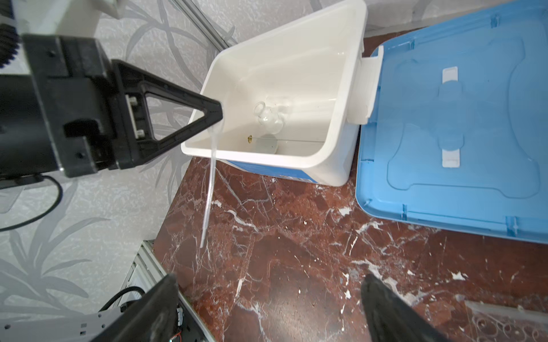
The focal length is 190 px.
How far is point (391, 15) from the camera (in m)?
0.417
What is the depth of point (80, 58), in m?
0.099
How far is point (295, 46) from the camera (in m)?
0.343
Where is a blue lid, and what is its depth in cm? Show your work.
Location: (453, 156)
Opposite edges: (451, 20), (451, 229)
Apparent size = 229 − 20 = 209 px
Physical size ≈ 33.5 cm
Distance = focal length × physical size ÷ apparent size = 190 × 33.5 ÷ 209 = 30.5 cm
